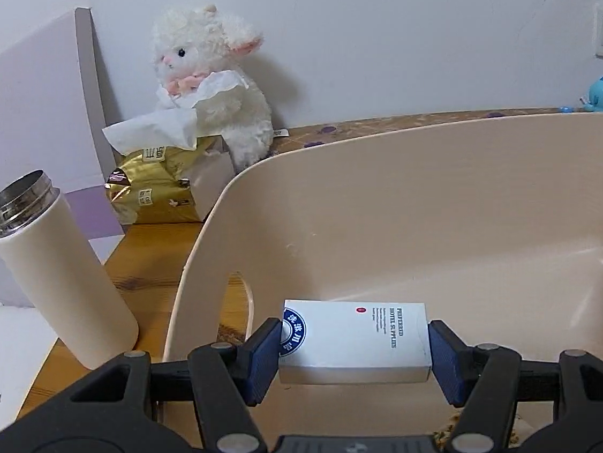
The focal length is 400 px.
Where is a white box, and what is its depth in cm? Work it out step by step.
Position in the image: (330, 340)
Endpoints: (354, 383), (356, 302)
Apparent size = sqrt((356 - 354)^2 + (383 - 302)^2) = 81 px
Physical size: about 3.2 cm
Distance = focal length * physical size / apparent size = 400 * 3.2 / 81 = 15.8 cm
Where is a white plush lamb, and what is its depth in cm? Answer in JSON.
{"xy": [199, 47], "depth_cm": 42.8}
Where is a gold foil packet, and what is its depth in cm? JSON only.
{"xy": [163, 183], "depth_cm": 40.8}
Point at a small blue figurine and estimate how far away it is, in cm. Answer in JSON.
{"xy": [601, 93], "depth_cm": 46.5}
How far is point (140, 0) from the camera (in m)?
0.469
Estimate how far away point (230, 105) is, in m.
0.456
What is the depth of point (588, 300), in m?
0.254
